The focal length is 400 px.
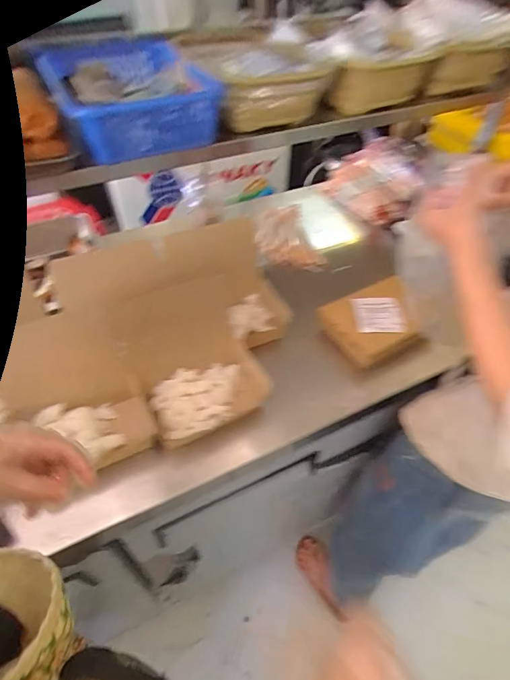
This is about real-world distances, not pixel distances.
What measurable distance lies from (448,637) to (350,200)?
49.80 inches

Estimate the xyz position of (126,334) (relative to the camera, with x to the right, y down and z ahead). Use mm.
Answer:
(-206, -8, 644)

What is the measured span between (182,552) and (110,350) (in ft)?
1.356

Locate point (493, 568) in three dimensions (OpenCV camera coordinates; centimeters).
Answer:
(70.8, 67.8, 119.9)

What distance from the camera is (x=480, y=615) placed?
1.163 metres

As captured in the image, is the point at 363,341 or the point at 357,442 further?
the point at 357,442

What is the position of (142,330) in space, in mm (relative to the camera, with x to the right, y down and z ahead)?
(-181, -15, 652)

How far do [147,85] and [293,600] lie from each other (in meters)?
1.270

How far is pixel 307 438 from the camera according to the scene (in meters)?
0.652

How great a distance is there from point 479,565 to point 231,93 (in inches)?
55.34

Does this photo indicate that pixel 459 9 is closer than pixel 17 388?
No

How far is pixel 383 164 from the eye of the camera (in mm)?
1061

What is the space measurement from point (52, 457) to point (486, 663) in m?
1.337

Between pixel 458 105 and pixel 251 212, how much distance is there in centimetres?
49.5

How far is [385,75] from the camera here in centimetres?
69.1

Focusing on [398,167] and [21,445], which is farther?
[398,167]

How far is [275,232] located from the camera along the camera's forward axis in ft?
3.290

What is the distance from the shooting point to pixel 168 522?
0.628 meters

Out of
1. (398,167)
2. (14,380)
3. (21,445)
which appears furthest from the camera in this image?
(398,167)

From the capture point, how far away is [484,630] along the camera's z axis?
1.141 meters

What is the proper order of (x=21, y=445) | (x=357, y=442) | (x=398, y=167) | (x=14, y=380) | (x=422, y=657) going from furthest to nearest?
(x=422, y=657)
(x=398, y=167)
(x=357, y=442)
(x=14, y=380)
(x=21, y=445)

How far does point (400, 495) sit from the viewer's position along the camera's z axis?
714mm

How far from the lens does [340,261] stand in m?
0.939
